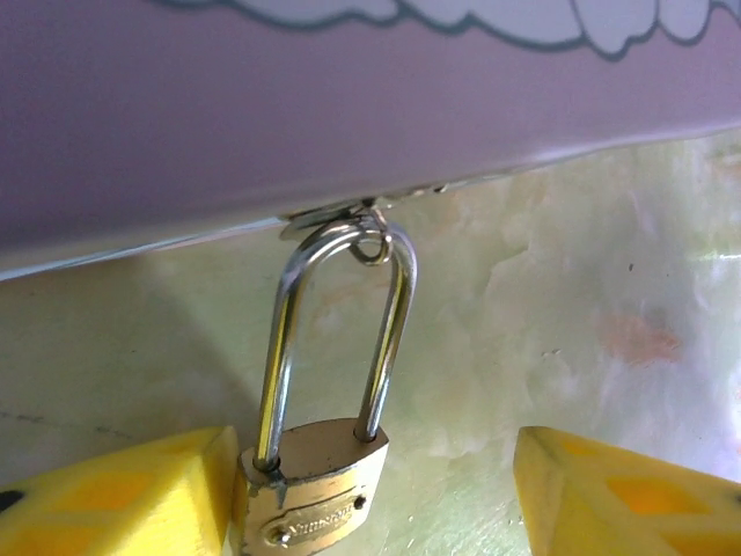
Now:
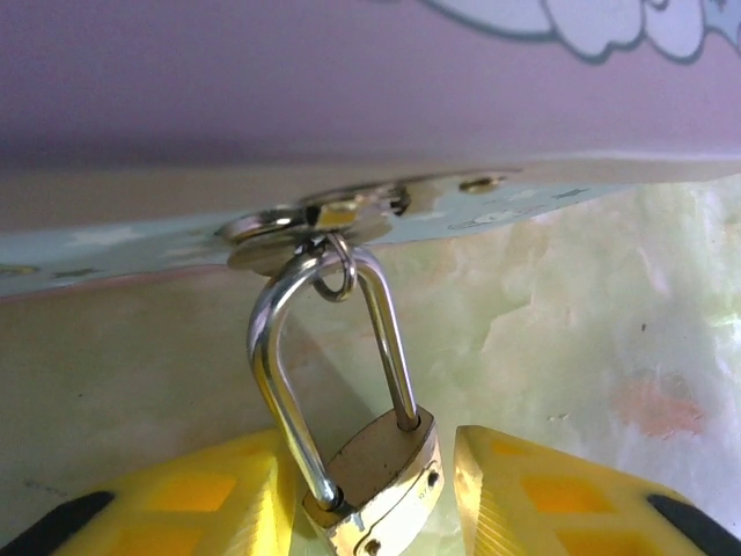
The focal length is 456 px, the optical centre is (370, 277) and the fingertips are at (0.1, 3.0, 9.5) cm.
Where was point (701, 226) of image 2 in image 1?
[688, 167]
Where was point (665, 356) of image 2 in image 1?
[648, 292]
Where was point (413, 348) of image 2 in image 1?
[423, 294]
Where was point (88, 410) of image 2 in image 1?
[141, 365]
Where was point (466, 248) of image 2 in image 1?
[468, 200]
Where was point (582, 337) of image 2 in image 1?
[575, 278]
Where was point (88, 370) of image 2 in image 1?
[137, 329]
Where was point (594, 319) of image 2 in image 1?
[586, 261]
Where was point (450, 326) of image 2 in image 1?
[456, 273]
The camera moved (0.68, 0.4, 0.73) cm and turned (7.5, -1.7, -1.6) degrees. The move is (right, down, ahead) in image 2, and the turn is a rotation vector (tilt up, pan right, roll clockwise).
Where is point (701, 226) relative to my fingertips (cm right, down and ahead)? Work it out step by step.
Same point in image 1: (688, 167)
Lens distortion: small
With the camera's turn undone = (688, 167) rotated by (-7.5, 1.7, 1.6) degrees = (704, 236)
Parallax in y = 236 - 226 = 10 px
Pixels from centre = 236 - 277 = -41 px
Depth = (focal length · move down - pixels from centre · move ahead) / parallax = (456 · 0.4 - (-41) · 0.73) / 10 = (182.4 - (-29.93)) / 10 = 212.33 / 10 = 21.2 cm
Right of the camera ≈ 15.6 cm
Down from the camera ≈ -2.4 cm
Offset = (right, down, depth) - fingertips = (15.6, -2.4, 21.2) - (0.1, 3.0, 9.5) = (15.5, -5.4, 11.7) cm
Would the fingertips close on that exact spot? no
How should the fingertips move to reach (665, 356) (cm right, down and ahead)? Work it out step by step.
Same point in image 1: (648, 292)
Lens distortion: small
With the camera's turn undone = (648, 292) rotated by (-7.5, 1.7, 1.6) degrees = (670, 361)
Parallax in x = 670 - 665 = 5 px, too small to triangulate
Depth ≈ 18.4 cm
Right of the camera = (x - centre x) · depth / focal length = (665 - 370) · 18.4 / 456 = 11.9 cm
Down from the camera = (y - centre y) · depth / focal length = (356 - 277) · 18.4 / 456 = 3.2 cm
Offset = (right, down, depth) - fingertips = (11.9, 3.2, 18.4) - (0.1, 3.0, 9.5) = (11.8, 0.2, 8.9) cm
Would the fingertips close on that exact spot? no
